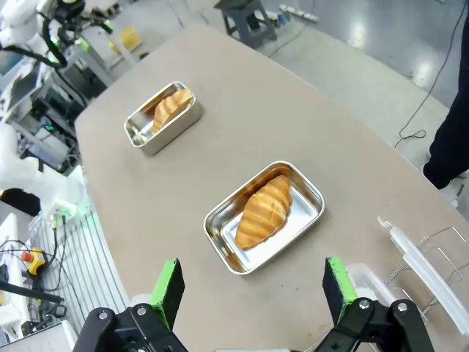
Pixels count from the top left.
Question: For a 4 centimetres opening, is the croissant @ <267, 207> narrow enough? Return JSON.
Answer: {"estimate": false}

